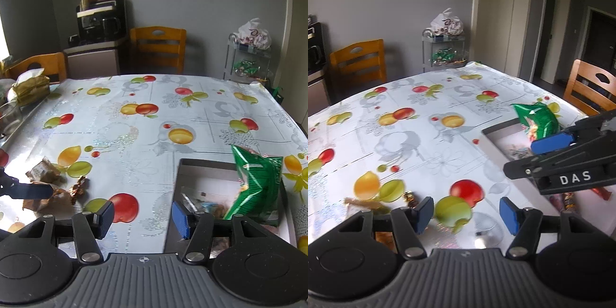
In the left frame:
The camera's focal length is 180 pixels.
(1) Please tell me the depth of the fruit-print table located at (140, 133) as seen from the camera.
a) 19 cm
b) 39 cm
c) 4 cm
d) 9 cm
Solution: b) 39 cm
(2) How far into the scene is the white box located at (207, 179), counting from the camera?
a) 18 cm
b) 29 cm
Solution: b) 29 cm
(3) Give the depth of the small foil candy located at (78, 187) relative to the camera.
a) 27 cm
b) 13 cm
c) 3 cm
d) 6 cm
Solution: a) 27 cm
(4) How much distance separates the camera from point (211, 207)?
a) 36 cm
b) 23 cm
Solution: b) 23 cm
